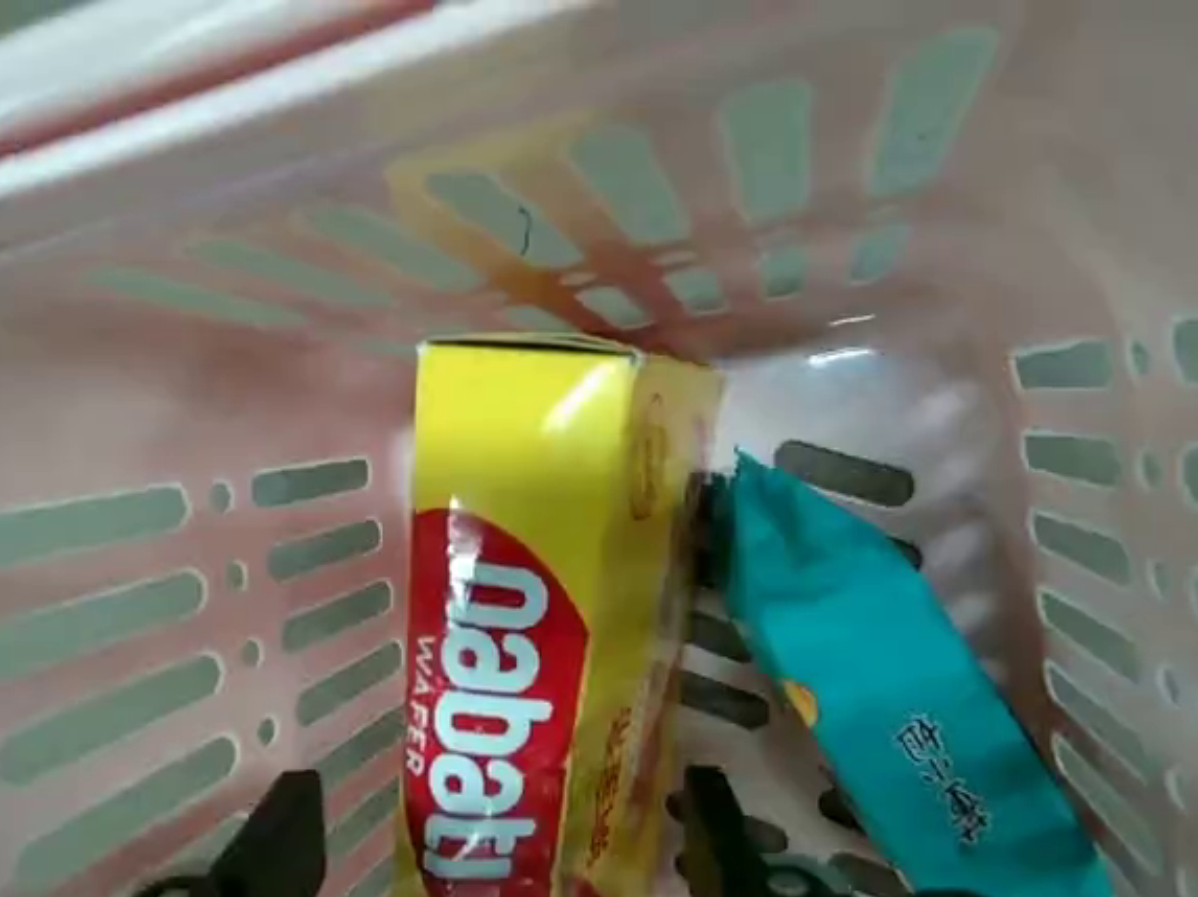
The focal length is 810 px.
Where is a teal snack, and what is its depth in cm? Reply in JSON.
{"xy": [952, 789], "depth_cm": 16.1}
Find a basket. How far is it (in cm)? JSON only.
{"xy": [923, 214], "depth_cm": 12.6}
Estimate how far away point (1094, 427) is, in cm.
13.6
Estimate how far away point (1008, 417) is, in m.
0.177
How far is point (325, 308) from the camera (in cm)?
13.8
